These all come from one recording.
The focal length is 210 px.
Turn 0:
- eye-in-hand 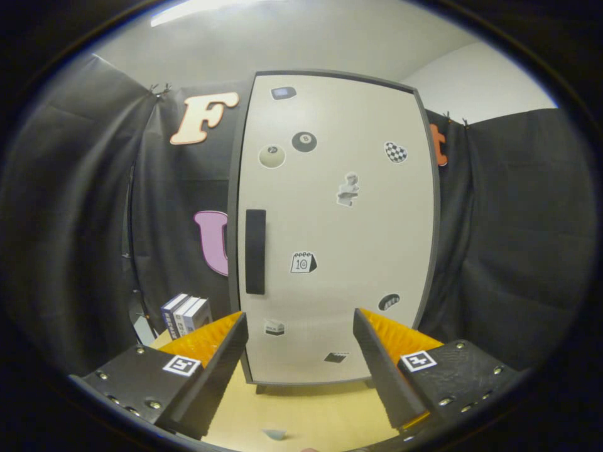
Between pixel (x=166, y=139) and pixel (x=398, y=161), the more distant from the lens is pixel (x=166, y=139).
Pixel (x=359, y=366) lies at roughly 36.8 centimeters from the camera.
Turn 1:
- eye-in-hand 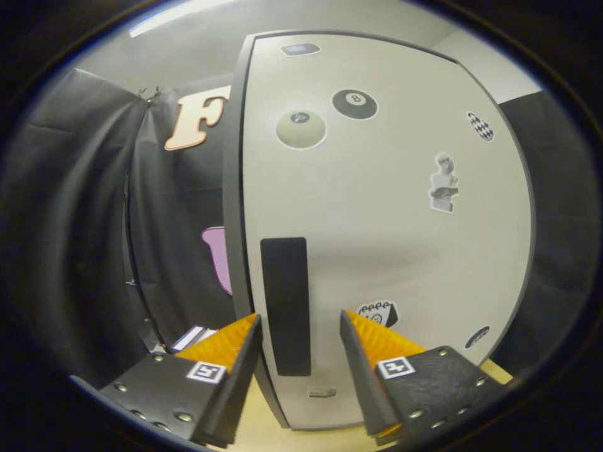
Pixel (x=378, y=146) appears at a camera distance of 16.0 centimeters.
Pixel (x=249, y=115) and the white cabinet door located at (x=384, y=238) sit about 17.5 centimeters from each other.
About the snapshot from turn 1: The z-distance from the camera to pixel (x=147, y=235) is 59.0 centimeters.
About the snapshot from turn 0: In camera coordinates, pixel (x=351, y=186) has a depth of 32.8 centimeters.
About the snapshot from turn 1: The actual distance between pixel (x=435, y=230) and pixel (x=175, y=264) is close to 73.1 centimeters.
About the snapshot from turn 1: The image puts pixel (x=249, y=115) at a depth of 16.0 centimeters.
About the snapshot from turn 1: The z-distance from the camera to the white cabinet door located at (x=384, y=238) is 16.2 centimeters.
